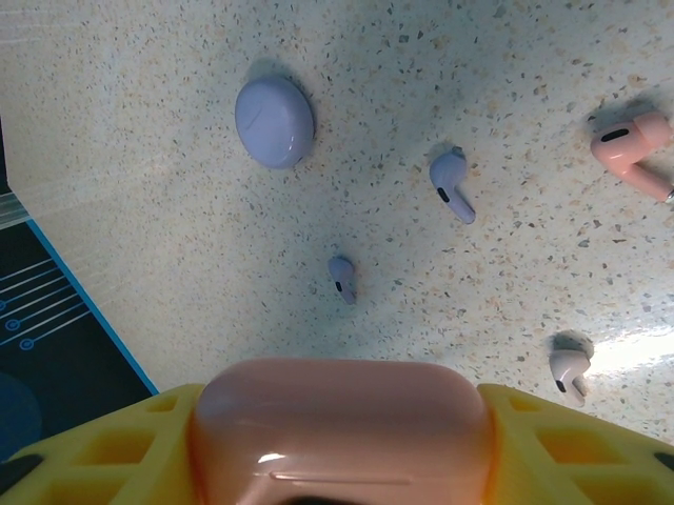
Estimate how far from the lens the salmon case located at [339, 422] is.
70 millimeters
Determine whether the spot at [211, 130] is positioned farther from the camera than the spot at [236, 271]. (yes/no)
no
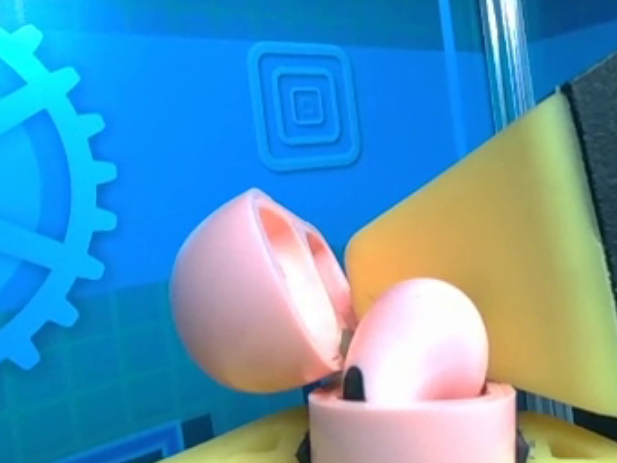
Estimate how far from the lens the spot at [215, 173] is.
594 millimeters
Determine whether the spot at [494, 378] is positioned farther from the camera than the spot at [329, 22]. (yes/no)
no
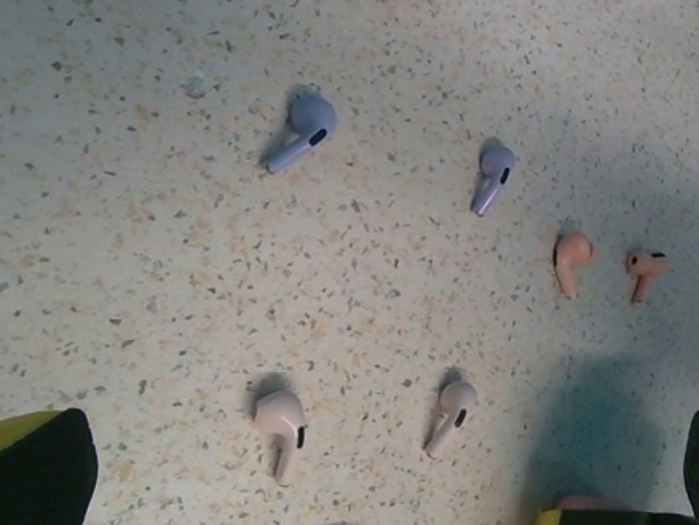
Estimate how far from the lens the spot at [8, 343] is.
174 millimeters
Determine whether the spot at [659, 342] is positioned farther from the camera than the spot at [64, 302]. (yes/no)
yes
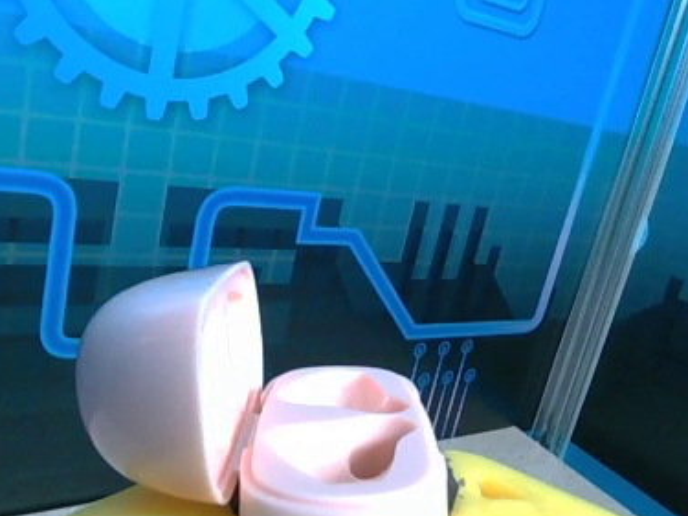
Estimate how far from the lens the spot at [641, 437] is.
890 millimeters
Determine whether the spot at [129, 48] is positioned farther from the camera than the spot at [637, 56]. (yes/no)
no
